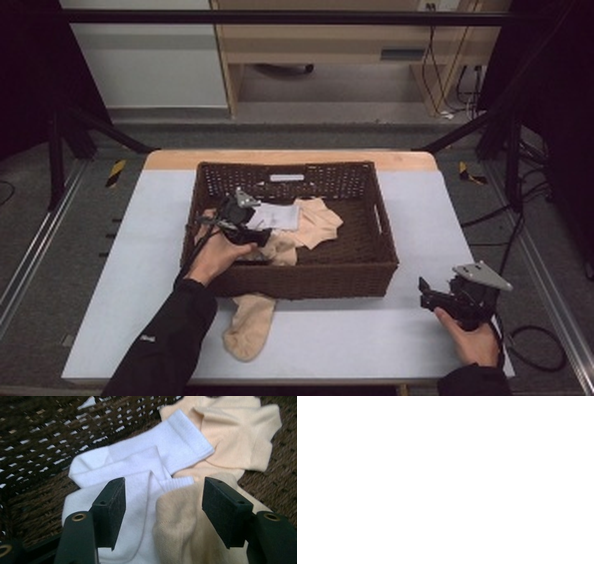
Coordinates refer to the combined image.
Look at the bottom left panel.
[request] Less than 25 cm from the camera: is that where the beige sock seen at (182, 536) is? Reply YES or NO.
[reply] YES
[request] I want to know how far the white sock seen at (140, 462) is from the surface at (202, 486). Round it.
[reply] 6 cm
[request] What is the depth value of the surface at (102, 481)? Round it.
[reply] 15 cm
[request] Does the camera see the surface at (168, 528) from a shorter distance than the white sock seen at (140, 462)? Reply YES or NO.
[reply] YES
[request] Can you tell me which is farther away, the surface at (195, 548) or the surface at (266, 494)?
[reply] the surface at (266, 494)
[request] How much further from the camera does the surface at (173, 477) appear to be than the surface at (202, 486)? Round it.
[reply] 3 cm
